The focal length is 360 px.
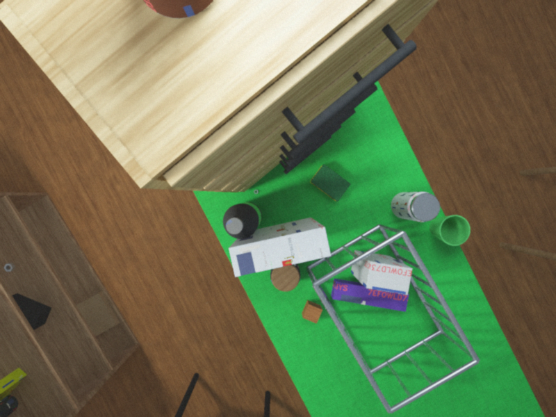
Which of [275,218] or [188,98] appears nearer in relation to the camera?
[188,98]

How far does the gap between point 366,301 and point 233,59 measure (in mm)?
793

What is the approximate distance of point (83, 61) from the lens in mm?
277

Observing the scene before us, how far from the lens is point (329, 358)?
98.0 cm

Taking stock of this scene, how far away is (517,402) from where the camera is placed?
986 millimetres

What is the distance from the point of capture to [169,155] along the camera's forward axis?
280mm

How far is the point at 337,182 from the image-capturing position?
933mm

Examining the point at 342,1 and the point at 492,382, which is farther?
the point at 492,382

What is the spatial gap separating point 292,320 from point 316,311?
82 millimetres

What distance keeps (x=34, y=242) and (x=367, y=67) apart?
1.597 m

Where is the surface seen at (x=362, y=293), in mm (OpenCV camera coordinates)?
(217, 219, 935)

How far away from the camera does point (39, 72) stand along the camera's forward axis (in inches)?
71.43

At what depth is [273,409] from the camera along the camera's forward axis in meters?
1.884

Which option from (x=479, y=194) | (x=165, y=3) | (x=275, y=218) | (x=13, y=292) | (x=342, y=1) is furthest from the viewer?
(x=479, y=194)

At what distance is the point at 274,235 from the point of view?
2.353 ft

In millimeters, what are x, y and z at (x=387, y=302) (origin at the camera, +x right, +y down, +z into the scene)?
(282, 243, 936)

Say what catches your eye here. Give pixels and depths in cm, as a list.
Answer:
- cube (311,311): 93.6 cm
- jar (285,277): 85.9 cm
- box (368,295): 93.5 cm

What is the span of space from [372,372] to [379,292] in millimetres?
223
